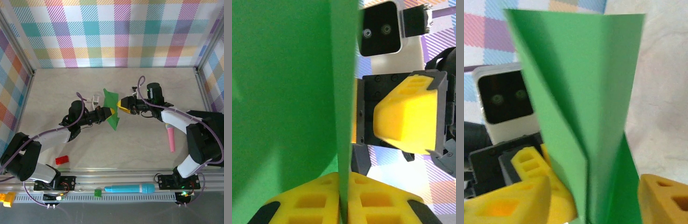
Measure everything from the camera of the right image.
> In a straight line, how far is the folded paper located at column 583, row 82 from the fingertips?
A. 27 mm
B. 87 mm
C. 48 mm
C
